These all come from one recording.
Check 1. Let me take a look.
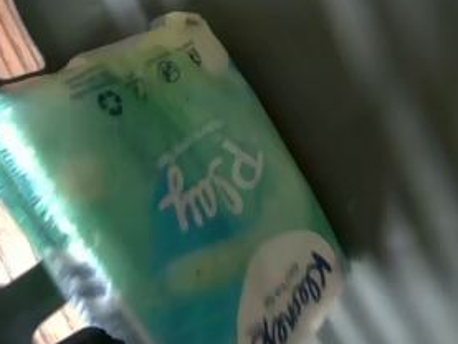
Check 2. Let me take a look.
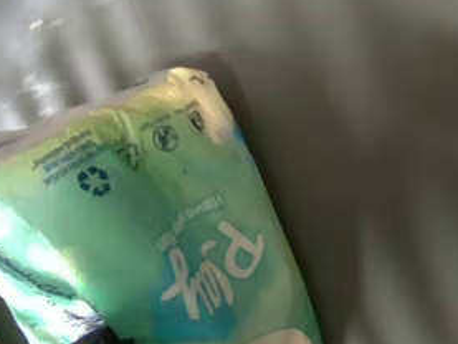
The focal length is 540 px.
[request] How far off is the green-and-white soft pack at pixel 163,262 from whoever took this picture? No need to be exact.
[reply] 9 cm
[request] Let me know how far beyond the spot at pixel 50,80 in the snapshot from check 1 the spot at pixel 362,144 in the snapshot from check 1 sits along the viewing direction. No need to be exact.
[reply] 3 cm
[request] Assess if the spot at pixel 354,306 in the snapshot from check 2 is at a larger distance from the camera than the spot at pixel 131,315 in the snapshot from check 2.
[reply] Yes
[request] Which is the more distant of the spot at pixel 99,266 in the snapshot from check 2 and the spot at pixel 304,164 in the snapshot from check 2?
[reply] The spot at pixel 304,164 in the snapshot from check 2
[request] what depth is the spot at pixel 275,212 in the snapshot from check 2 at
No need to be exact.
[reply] 12 cm
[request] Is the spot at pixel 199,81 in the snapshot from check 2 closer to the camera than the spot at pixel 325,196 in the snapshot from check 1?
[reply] Yes
